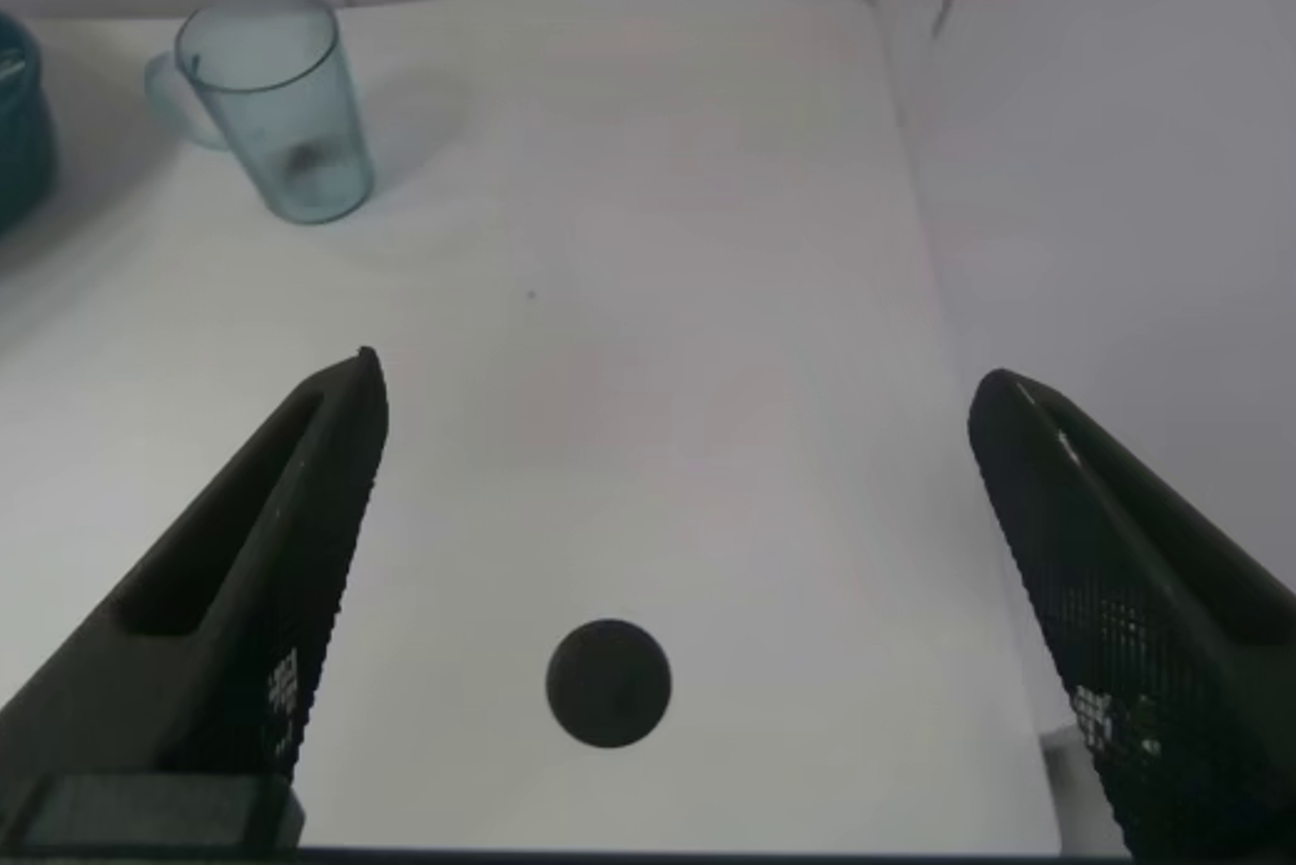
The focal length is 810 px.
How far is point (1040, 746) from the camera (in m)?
0.373
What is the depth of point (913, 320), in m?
0.480
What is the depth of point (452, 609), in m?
0.396
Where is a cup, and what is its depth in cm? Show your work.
Location: (280, 110)
Edge pixels: (235, 156), (337, 34)
Size in pixels = √((337 − 235)² + (156 − 34)²) = 159 px
True size ≈ 8.8 cm
Depth = focal length × true size ÷ size in pixels = 810 × 8.8 ÷ 159 = 44.8 cm
